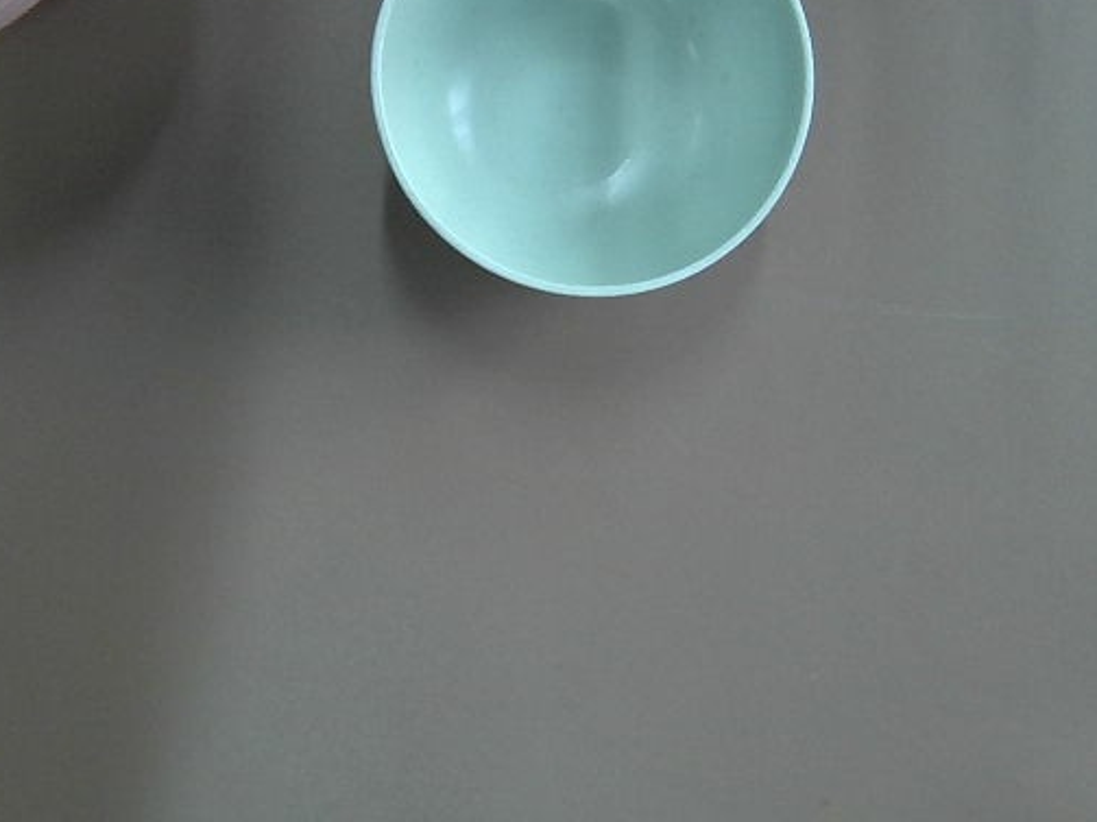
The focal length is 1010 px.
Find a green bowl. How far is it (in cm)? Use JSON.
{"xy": [592, 57], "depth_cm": 35.6}
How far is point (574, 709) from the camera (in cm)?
35.6
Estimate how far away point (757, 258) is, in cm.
36.4
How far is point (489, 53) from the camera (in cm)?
35.3
